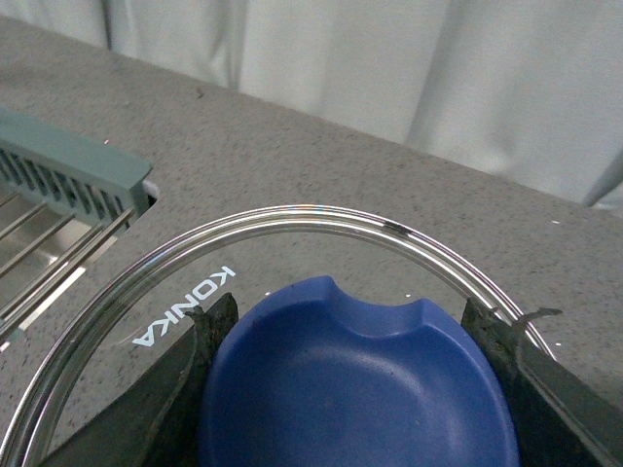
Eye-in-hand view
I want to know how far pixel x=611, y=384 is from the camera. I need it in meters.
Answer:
0.251 m
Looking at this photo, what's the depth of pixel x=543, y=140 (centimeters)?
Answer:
35.6 cm
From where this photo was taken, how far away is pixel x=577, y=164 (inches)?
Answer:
14.1 in
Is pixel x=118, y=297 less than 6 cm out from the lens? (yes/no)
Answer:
no
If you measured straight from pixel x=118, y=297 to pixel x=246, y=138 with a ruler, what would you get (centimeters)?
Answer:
29.3 cm
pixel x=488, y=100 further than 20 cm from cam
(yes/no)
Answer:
yes
